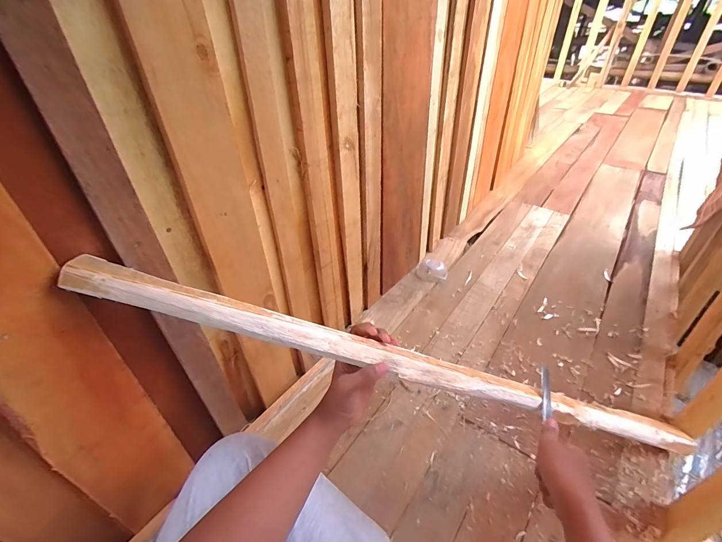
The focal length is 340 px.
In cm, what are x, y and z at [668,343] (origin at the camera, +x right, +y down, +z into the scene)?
(76.1, 18.0, 85.0)

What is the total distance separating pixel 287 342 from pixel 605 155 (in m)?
2.08

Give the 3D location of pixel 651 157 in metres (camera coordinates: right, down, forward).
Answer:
(1.512, -0.588, 1.789)

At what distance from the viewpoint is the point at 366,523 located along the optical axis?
1.638ft

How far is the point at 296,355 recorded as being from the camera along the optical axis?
0.76 meters

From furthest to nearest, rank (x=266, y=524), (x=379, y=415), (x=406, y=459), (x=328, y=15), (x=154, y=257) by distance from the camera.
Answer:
(x=379, y=415) → (x=406, y=459) → (x=328, y=15) → (x=154, y=257) → (x=266, y=524)

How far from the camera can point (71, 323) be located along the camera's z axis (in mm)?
387

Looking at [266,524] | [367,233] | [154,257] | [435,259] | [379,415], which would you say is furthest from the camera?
[435,259]

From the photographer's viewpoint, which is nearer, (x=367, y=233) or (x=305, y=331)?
(x=305, y=331)

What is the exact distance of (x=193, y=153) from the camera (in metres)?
0.44

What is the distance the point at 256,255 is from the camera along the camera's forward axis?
0.58m

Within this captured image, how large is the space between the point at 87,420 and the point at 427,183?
35.68 inches

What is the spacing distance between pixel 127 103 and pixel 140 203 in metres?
0.11

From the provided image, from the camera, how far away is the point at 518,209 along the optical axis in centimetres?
142.9

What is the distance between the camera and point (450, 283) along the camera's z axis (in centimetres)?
105.6

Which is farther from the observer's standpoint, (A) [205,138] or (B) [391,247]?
(B) [391,247]

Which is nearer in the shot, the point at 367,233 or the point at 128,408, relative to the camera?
the point at 128,408

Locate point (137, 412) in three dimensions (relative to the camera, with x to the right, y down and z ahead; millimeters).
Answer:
(-318, 202, 490)

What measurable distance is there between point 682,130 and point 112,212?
2.92 metres

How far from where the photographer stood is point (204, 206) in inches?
18.87

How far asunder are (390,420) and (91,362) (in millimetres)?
537

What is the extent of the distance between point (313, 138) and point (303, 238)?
0.602ft

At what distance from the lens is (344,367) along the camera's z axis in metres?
0.49
